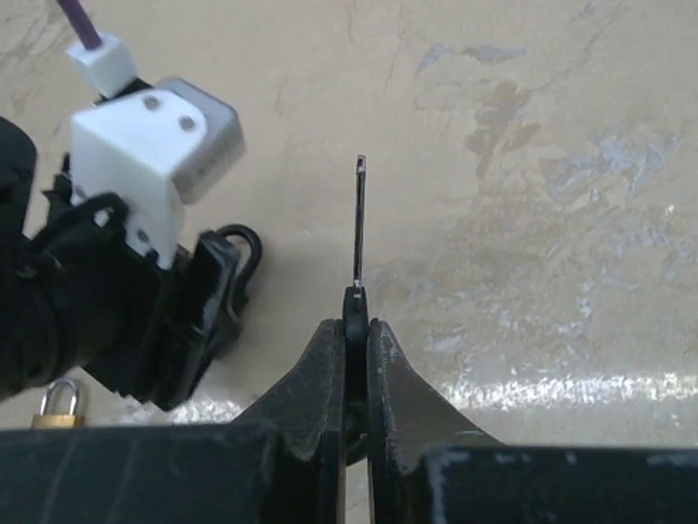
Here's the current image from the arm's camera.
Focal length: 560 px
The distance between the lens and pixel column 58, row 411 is 39.4 cm.
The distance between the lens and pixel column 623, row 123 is 34.0 cm.
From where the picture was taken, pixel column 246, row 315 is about 37.6 cm away.
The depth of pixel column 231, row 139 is 23.5 cm.
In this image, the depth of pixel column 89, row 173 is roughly 23.9 cm.
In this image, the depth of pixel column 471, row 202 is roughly 35.3 cm.
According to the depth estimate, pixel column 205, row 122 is 22.5 cm from the camera.
